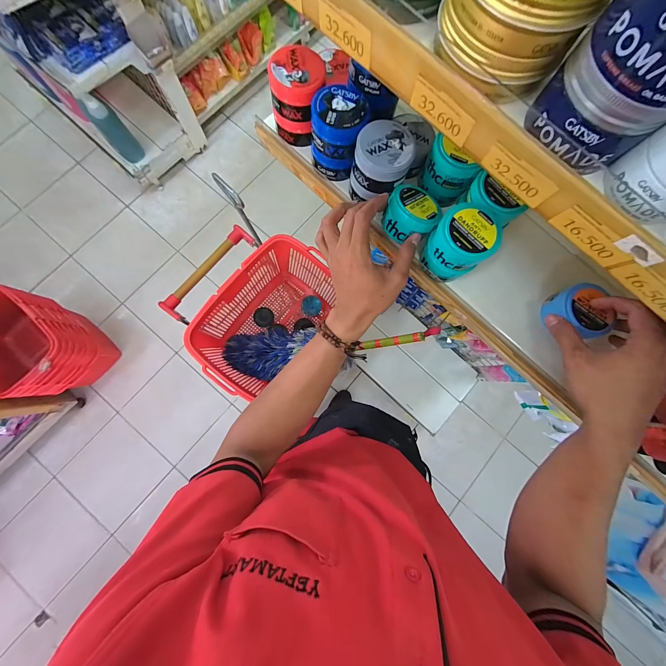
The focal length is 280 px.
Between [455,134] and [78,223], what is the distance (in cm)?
219.1

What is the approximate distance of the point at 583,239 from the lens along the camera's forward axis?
0.19 meters

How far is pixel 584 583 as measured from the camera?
0.32m

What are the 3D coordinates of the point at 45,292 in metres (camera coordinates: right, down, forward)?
(-1.642, -0.232, 1.595)

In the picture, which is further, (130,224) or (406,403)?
(130,224)

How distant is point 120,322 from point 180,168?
3.257 feet

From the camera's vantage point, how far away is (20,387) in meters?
1.06

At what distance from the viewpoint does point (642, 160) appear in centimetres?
15.8

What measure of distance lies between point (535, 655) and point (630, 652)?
102.79 inches

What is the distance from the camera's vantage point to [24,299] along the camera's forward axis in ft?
3.75

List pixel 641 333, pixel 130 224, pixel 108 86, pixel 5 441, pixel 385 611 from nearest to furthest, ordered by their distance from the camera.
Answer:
pixel 385 611 < pixel 641 333 < pixel 5 441 < pixel 130 224 < pixel 108 86

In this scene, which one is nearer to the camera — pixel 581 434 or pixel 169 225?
pixel 581 434

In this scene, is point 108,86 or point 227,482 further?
point 108,86

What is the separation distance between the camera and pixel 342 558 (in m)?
0.23

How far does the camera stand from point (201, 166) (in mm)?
1801

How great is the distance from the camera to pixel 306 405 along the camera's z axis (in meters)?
0.38

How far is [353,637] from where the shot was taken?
183 mm

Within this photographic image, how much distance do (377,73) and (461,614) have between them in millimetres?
426

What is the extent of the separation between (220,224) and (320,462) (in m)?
1.64

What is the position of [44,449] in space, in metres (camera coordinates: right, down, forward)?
(-1.487, 0.600, 1.443)

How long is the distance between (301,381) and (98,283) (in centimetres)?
183.2

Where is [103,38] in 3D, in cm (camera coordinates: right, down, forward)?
(-90.5, -116.3, 110.3)

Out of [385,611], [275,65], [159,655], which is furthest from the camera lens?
[275,65]
